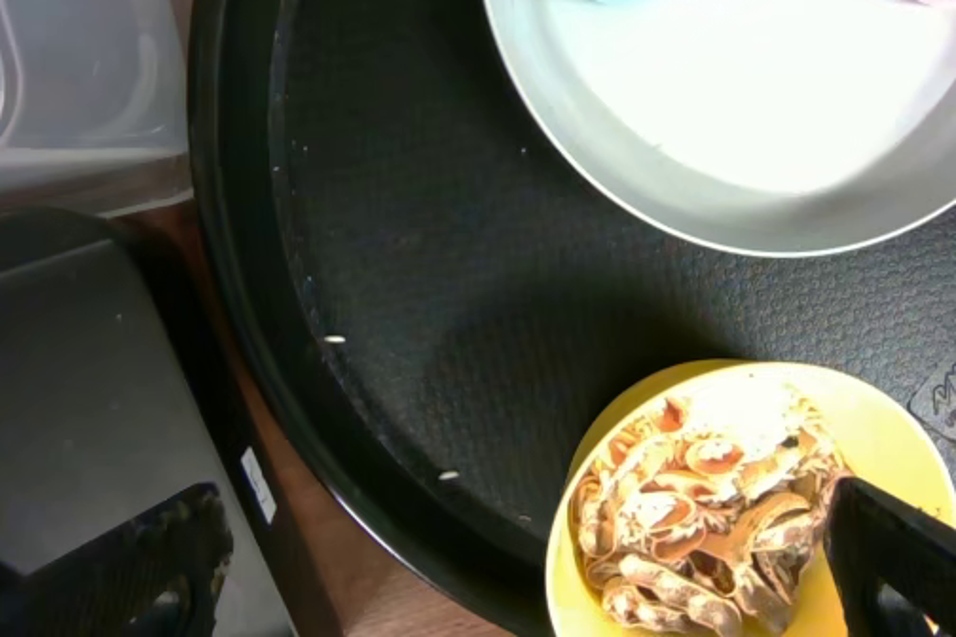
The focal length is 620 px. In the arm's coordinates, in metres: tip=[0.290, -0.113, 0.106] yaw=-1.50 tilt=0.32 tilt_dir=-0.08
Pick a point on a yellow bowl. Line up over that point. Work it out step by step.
Yellow bowl: pixel (882, 440)
Going straight down, the gripper lands at: (513, 350)
Gap right in the picture ≈ 0.112 m
Gap up in the picture ≈ -0.022 m
Picture right, in the arm's axes = (cos(yaw), sin(yaw)) = (cos(-1.50), sin(-1.50)) = (0.071, -0.997)
Picture up, in the arm's axes = (-sin(yaw), cos(yaw)) = (0.997, 0.071)
Move = gap right * picture right + gap up * picture up = 0.112 * (0.071, -0.997) + (-0.022) * (0.997, 0.071) = (-0.014, -0.113) m
New position = tip + move = (0.290, -0.113) + (-0.014, -0.113) = (0.276, -0.226) m
Length of the move = sqrt((-0.014)^2 + (-0.113)^2) = 0.114 m
Lined up already (within 0.02 m)? 0.114 >= 0.02, so no
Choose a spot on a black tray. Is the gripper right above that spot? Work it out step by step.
Black tray: pixel (414, 237)
Going straight down, the gripper lands at: (513, 350)
Gap right in the picture ≈ -0.032 m
Gap up in the picture ≈ 0.037 m
Picture right, in the arm's axes = (cos(yaw), sin(yaw)) = (cos(-1.50), sin(-1.50)) = (0.071, -0.997)
Picture up, in the arm's axes = (-sin(yaw), cos(yaw)) = (0.997, 0.071)
Move = gap right * picture right + gap up * picture up = -0.032 * (0.071, -0.997) + 0.037 * (0.997, 0.071) = (0.035, 0.035) m
New position = tip + move = (0.290, -0.113) + (0.035, 0.035) = (0.325, -0.078) m
Length of the move = sqrt(0.035^2 + 0.035^2) = 0.049 m
Lined up (within 0.02 m)? 0.049 >= 0.02, so no
